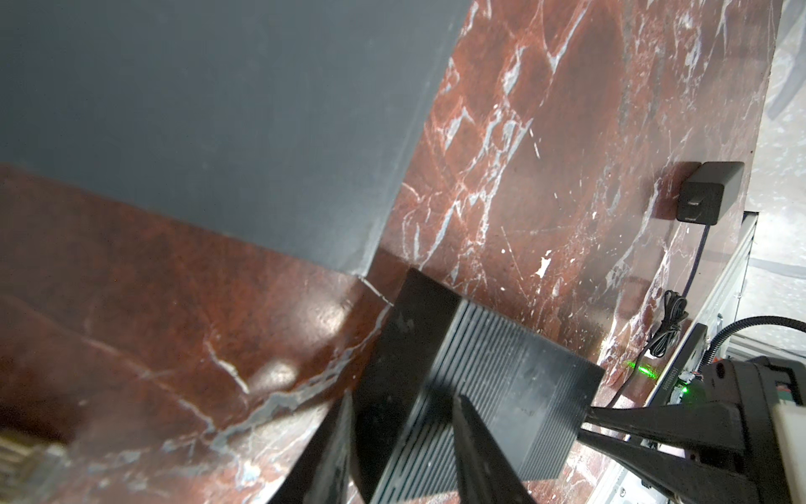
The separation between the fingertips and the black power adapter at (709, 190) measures 0.298 m.
